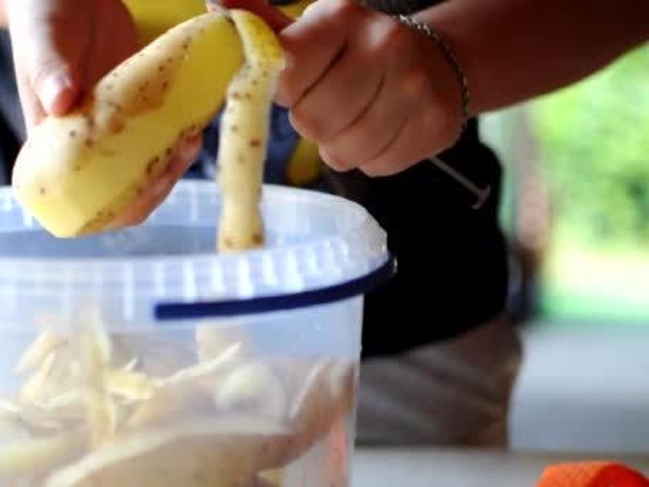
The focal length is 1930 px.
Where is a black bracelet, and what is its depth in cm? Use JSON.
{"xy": [450, 60], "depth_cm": 101.8}
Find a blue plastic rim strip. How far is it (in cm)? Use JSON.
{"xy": [279, 299], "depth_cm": 85.0}
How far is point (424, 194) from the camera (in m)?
1.23
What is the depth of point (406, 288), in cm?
128.6
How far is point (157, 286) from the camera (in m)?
0.84
